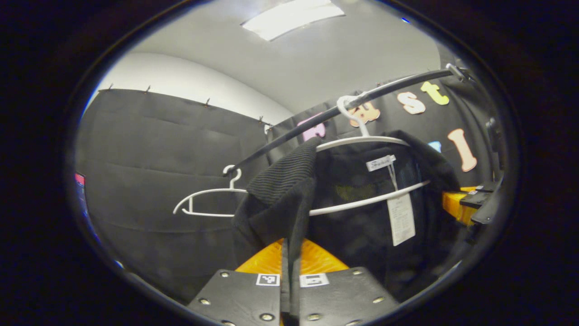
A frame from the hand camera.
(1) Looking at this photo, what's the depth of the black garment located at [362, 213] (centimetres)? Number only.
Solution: 17.1
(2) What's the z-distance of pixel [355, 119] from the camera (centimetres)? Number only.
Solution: 20.1
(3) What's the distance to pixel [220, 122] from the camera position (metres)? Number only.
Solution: 1.081
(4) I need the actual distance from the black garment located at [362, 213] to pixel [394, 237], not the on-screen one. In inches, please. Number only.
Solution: 3.1
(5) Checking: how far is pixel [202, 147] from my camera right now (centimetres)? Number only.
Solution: 90.2
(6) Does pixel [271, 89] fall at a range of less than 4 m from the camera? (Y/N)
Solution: Y
